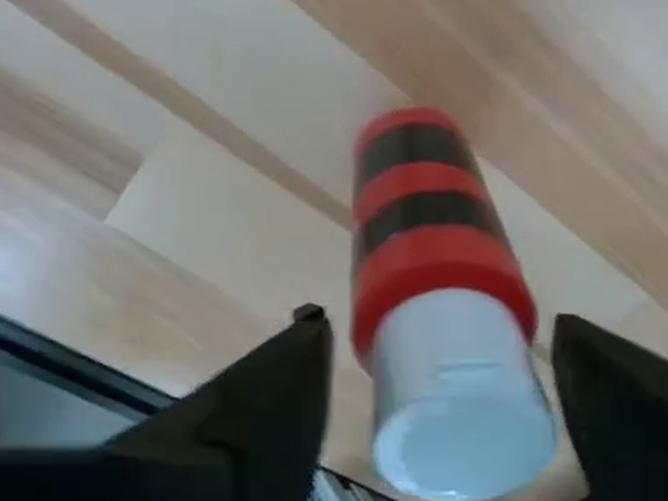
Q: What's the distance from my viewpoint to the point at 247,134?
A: Roughly 16.2 centimetres
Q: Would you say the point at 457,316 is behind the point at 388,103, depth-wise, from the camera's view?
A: No
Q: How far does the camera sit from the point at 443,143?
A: Roughly 13.1 centimetres
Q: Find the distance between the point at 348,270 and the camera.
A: Roughly 18.6 centimetres
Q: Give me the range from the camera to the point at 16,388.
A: Roughly 21.9 centimetres
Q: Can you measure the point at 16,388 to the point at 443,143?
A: Roughly 18.0 centimetres
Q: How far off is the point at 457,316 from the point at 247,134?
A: Roughly 9.9 centimetres
